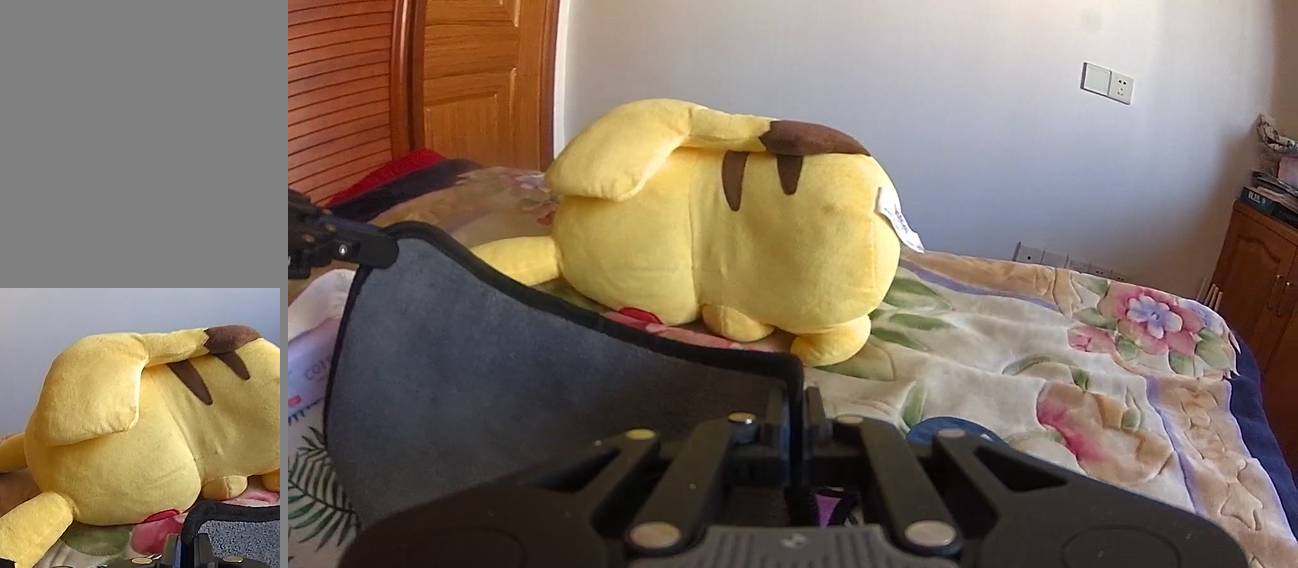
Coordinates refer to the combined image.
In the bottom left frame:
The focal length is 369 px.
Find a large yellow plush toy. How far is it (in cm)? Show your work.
Location: (176, 423)
Opposite edges: (83, 337), (145, 518)
Span in pixels = √((145 - 83)² + (518 - 337)²) = 191 px
Actual span ≈ 22.8 cm
Depth = focal length · actual span / span in pixels = 369 · 22.8 / 191 = 44.0 cm
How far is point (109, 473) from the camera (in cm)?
39.7
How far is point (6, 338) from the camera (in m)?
1.244
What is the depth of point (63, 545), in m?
0.392
